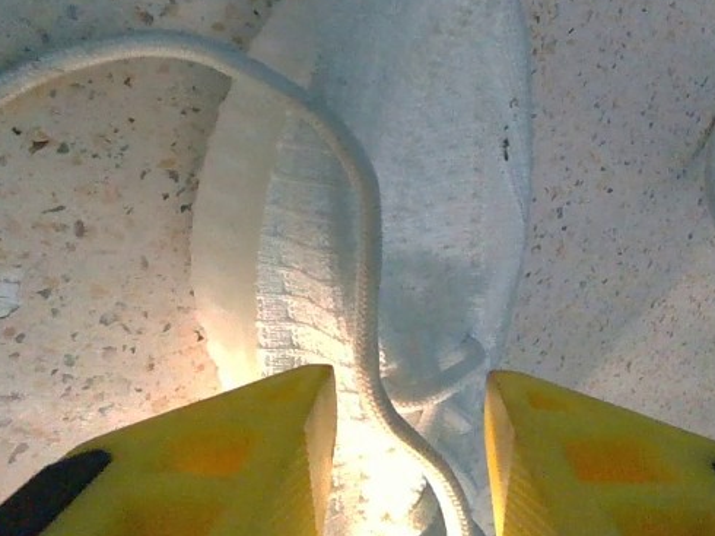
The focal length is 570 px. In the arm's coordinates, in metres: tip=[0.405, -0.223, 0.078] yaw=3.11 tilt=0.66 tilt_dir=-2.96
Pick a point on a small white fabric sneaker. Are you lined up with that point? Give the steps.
Small white fabric sneaker: pixel (400, 29)
Where the gripper would land, going straight down: (319, 317)
Gap right in the image ~ 0.023 m
Gap up in the image ~ 0.056 m
Image right, in the arm's axes = (cos(yaw), sin(yaw)) = (cos(3.11), sin(3.11)) = (-1.000, 0.032)
Image up, in the arm's axes = (-sin(yaw), cos(yaw)) = (-0.032, -1.000)
Move = gap right * image right + gap up * image up = 0.023 * (-1.000, 0.032) + 0.056 * (-0.032, -1.000) = (-0.025, -0.055) m
Goal = tip + move = (0.405, -0.223) + (-0.025, -0.055) = (0.380, -0.278) m
Length of the move = sqrt((-0.025)**2 + (-0.055)**2) = 0.060 m
Lined up (within 0.02 m)? 0.060 >= 0.02, so no
